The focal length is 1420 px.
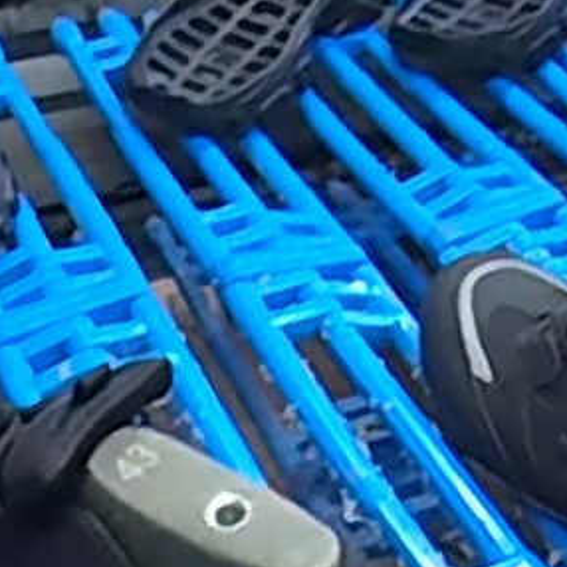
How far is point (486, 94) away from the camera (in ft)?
3.492

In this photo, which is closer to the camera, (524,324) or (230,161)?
(524,324)

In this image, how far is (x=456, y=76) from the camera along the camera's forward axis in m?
1.057

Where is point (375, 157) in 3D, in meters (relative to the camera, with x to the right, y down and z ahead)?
(0.065, -0.089, 1.009)

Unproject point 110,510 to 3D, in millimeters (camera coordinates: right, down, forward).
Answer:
(-65, 85, 530)

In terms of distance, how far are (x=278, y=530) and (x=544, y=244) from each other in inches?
16.67

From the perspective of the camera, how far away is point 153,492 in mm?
525

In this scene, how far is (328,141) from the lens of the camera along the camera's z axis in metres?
1.041

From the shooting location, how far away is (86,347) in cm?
79.7

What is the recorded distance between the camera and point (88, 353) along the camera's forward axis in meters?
0.795

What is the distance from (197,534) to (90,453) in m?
0.053

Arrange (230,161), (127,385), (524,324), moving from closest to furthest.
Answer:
(127,385)
(524,324)
(230,161)

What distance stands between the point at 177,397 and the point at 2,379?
10.4cm

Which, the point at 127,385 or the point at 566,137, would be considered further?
the point at 566,137

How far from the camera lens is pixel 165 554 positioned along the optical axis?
52.4 cm

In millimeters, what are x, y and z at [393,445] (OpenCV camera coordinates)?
(59, 86, 752)

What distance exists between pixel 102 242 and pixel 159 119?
0.164 m

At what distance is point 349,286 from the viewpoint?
2.798ft

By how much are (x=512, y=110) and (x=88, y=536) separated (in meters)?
0.610

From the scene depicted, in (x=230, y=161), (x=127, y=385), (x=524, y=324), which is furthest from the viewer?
(x=230, y=161)

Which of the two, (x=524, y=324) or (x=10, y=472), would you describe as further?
(x=524, y=324)

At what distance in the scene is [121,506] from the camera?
1.728ft

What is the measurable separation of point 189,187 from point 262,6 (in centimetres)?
21.8
